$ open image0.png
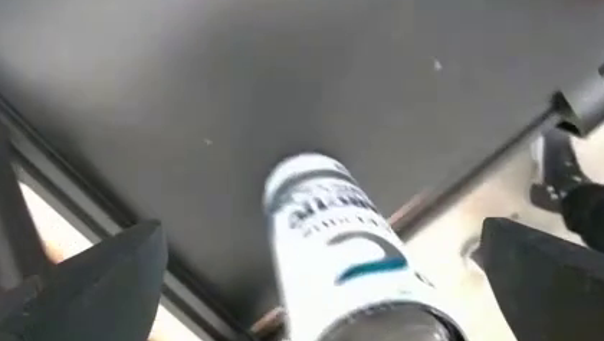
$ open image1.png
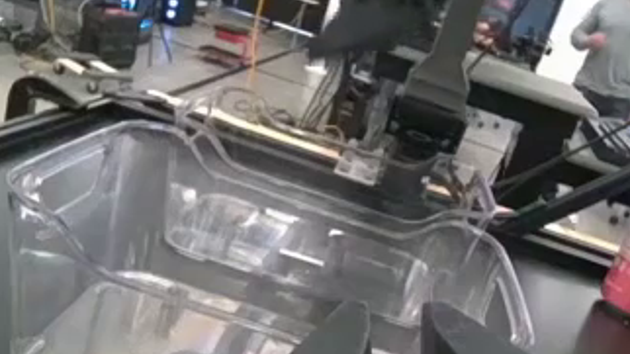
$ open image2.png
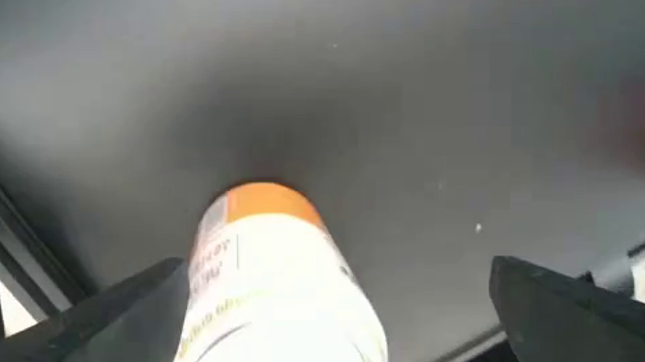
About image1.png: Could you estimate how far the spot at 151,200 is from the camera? 474 mm
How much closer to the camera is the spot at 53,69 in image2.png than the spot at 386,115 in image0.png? 92 mm
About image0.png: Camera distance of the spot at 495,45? 283 mm
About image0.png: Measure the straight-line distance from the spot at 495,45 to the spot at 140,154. 225 mm
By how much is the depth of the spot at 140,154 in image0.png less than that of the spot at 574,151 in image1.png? 856 mm
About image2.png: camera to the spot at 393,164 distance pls 241 mm
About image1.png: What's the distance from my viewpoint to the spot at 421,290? 504 mm
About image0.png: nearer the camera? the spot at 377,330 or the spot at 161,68 The spot at 377,330
